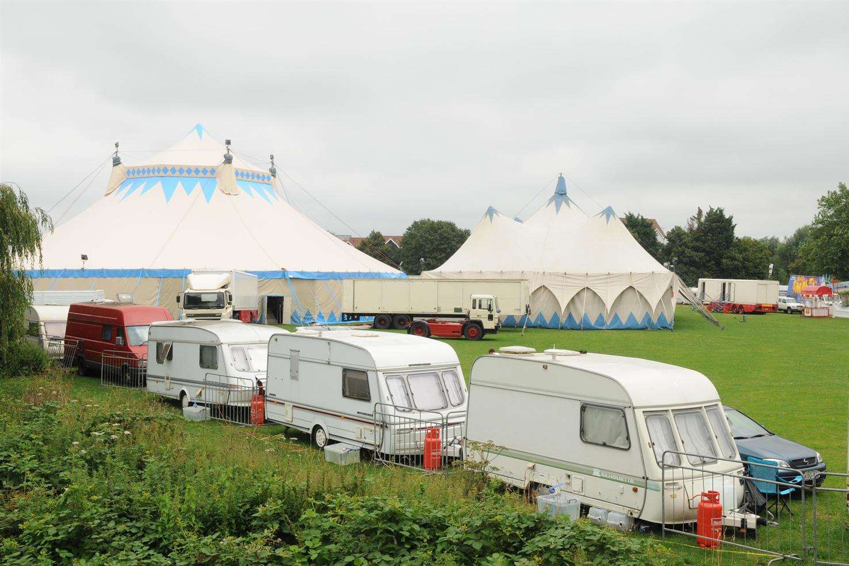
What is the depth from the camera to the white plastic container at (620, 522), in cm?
835.9
